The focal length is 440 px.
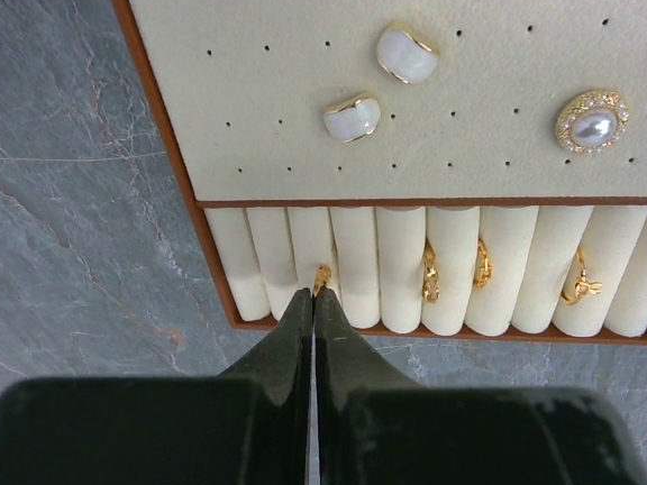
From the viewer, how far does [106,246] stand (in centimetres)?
18.9

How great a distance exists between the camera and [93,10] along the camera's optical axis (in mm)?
124

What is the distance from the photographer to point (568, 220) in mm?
124

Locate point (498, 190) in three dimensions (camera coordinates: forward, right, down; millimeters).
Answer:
(119, 47, -14)

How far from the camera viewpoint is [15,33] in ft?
0.430

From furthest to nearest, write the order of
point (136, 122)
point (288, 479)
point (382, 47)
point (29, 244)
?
point (29, 244) → point (136, 122) → point (382, 47) → point (288, 479)

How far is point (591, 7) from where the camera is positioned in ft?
0.288

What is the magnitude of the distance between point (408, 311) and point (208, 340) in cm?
11.6

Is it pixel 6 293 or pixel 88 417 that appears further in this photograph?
pixel 6 293

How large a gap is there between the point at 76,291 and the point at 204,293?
0.067 m

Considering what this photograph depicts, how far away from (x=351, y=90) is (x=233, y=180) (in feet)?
0.145

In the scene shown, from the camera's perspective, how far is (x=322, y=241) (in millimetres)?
143

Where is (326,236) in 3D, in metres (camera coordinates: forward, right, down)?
(0.141, 0.001, -0.002)

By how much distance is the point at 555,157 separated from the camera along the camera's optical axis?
11.0 cm

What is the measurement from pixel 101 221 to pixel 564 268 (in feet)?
0.565

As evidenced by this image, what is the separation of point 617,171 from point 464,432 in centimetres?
10.6

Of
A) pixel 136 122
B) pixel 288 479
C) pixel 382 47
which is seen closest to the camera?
pixel 288 479

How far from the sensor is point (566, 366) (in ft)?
0.662

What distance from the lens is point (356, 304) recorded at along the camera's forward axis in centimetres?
16.0

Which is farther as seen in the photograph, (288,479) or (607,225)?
(607,225)

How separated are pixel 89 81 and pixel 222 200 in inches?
2.31

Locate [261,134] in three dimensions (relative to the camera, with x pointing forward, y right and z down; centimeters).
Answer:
(11.8, -1.7, -2.9)
